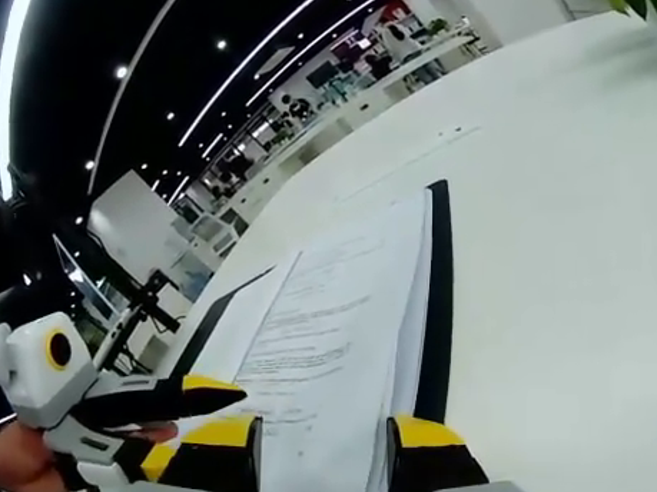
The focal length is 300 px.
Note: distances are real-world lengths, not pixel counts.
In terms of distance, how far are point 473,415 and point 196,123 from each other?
597.9 centimetres

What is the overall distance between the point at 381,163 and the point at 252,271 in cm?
29.3

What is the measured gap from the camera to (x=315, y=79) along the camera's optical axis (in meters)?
4.966

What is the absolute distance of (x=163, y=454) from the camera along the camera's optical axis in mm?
120

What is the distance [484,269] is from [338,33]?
661.9 cm

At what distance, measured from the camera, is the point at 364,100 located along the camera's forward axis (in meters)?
2.116

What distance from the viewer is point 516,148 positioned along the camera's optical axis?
242 mm

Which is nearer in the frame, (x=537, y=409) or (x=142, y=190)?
(x=537, y=409)

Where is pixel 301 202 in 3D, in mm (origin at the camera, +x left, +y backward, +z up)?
(60, -678, 99)

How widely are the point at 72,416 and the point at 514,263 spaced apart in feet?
1.001

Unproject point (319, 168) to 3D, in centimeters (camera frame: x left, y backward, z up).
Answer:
(2.3, -86.0, 22.7)

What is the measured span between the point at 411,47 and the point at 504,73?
3983 millimetres

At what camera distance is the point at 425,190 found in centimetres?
29.1

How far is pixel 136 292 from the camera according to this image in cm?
66.4

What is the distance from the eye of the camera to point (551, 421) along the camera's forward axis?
80 millimetres

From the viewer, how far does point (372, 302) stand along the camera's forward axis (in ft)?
0.675

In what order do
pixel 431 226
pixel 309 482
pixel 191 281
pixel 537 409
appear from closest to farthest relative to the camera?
pixel 537 409
pixel 309 482
pixel 431 226
pixel 191 281

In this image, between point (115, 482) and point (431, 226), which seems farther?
point (431, 226)

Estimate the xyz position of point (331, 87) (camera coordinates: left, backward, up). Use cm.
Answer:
(-7.2, -487.6, 283.1)

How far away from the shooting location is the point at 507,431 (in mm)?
91

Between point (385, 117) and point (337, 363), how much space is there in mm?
785

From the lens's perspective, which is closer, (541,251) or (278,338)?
(541,251)

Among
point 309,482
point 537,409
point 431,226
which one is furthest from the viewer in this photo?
point 431,226
